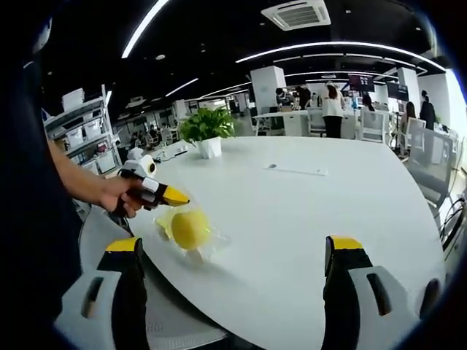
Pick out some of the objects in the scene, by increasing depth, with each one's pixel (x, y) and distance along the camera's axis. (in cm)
- yellow fruit in plastic bag: [190, 229], 24.9 cm
- green potted plant: [204, 130], 83.9 cm
- white storage bin: [106, 162], 169.1 cm
- gray mesh chair: [316, 119], 272.0 cm

